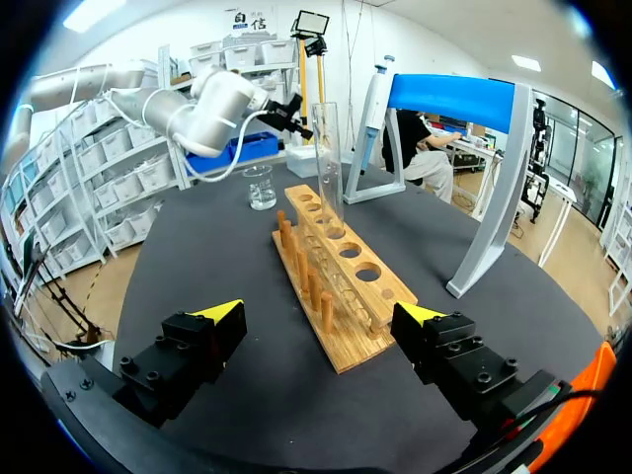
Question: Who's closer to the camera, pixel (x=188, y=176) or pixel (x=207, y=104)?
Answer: Pixel (x=207, y=104).

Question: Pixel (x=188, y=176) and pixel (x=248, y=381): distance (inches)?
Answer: 72.7in.

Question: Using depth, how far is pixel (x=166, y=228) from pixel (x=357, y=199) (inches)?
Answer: 17.9in.

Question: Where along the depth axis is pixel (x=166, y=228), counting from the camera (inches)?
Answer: 15.9in.

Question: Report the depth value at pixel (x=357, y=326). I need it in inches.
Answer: 7.7in.

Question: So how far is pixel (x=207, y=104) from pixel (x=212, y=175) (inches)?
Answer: 68.8in.

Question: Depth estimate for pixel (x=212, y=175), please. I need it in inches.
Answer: 70.9in.

